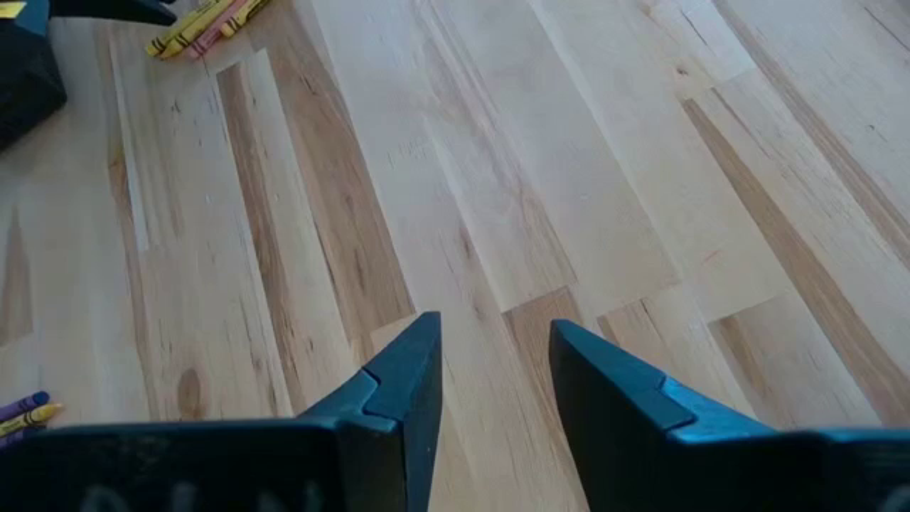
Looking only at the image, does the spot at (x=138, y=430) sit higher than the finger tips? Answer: No.
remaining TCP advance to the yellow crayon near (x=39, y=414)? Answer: Close to 146 mm.
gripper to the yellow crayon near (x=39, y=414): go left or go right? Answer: Left, as far as I can tell.
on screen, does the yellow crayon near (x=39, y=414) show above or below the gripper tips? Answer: The yellow crayon near (x=39, y=414) appears below the gripper tips in the picture.
